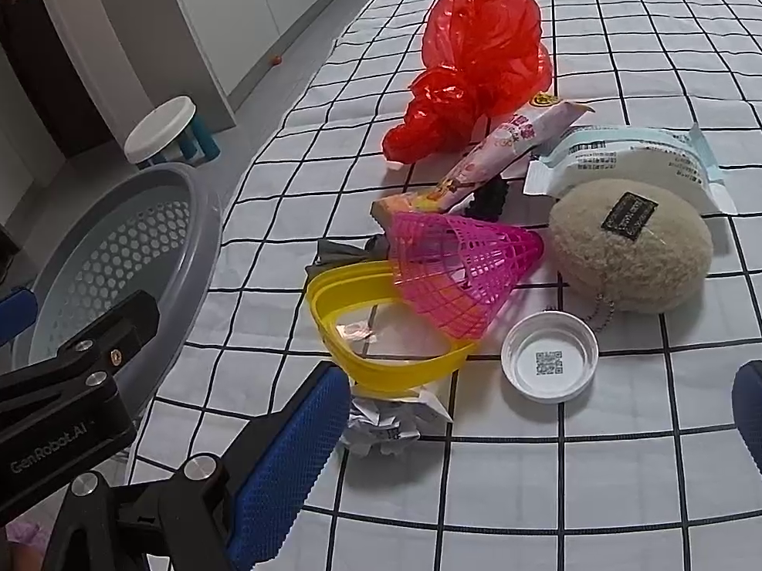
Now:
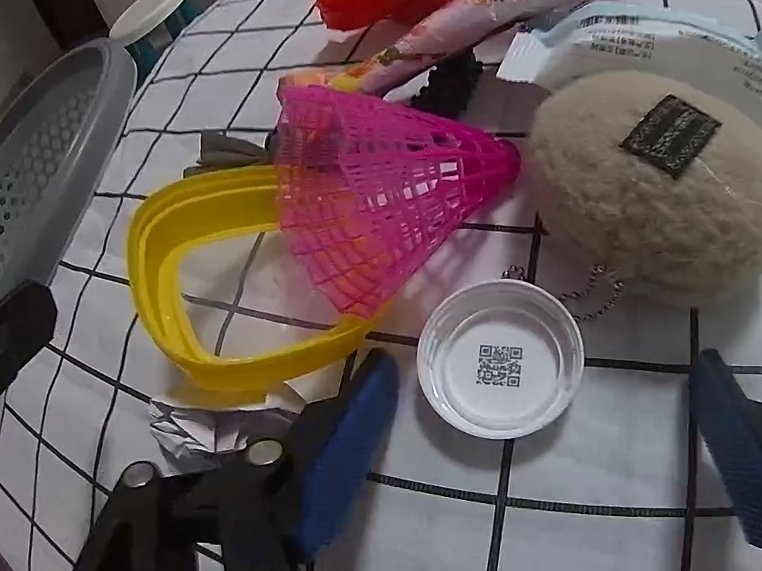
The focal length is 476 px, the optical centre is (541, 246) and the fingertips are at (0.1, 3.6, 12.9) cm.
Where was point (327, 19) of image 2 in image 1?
[390, 154]
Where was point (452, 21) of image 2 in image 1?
[490, 159]
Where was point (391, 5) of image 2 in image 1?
[436, 142]
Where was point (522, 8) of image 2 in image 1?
[530, 143]
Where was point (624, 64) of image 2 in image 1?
[598, 175]
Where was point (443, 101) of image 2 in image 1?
[487, 210]
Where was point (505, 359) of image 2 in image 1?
[552, 359]
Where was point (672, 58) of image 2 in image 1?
[628, 165]
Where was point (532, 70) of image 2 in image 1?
[544, 186]
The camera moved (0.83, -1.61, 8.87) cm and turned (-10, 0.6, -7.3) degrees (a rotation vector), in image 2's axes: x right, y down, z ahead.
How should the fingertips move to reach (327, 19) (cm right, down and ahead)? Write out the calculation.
In image 1: (390, 154)
Lens distortion: too large to triangulate
Depth ≈ 16.8 cm
Right of the camera ≈ -8.9 cm
Down from the camera ≈ -9.5 cm
From the fingertips = (right, down, depth) - fingertips = (-8.9, -9.5, 16.8) - (0.1, 3.6, 12.9) = (-9.0, -13.1, 3.9) cm
Between the fingers? no
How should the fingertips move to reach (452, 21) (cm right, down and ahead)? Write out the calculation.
In image 1: (490, 159)
Lens distortion: too large to triangulate
Depth ≈ 13.9 cm
Right of the camera ≈ -2.8 cm
Down from the camera ≈ -7.2 cm
From the fingertips = (right, down, depth) - fingertips = (-2.8, -7.2, 13.9) - (0.1, 3.6, 12.9) = (-2.9, -10.8, 1.0) cm
Between the fingers? no
